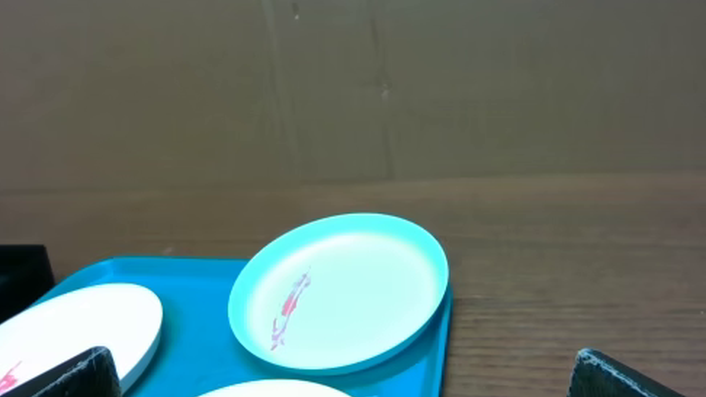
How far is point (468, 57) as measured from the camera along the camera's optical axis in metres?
0.562

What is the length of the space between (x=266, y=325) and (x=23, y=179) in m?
0.747

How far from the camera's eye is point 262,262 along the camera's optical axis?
17.35 inches

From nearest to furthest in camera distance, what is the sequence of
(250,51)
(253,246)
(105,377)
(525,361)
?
(105,377), (525,361), (253,246), (250,51)

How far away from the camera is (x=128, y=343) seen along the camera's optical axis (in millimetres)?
396

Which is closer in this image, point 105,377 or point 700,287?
point 105,377

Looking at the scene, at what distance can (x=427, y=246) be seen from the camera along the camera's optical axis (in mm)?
412

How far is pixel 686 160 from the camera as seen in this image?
1.785 ft

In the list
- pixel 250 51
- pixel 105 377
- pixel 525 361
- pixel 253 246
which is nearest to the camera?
pixel 105 377

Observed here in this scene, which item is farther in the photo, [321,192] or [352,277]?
[321,192]

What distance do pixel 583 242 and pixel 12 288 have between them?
1.884ft

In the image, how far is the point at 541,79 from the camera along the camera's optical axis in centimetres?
55.1

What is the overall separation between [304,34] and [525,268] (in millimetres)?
392

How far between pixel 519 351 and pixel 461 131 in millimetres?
330

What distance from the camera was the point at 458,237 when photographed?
0.489 m

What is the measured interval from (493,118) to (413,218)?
0.542 feet

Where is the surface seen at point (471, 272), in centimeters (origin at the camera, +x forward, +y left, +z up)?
(43.0, -10.7, -6.7)

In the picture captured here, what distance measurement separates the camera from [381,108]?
61.9cm

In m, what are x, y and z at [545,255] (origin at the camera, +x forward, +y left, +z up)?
(0.438, -0.178, -0.053)

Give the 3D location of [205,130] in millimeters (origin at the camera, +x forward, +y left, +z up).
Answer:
(709, 223, 103)

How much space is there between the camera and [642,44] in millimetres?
506

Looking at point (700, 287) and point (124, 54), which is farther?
point (124, 54)

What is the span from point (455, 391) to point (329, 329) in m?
0.111
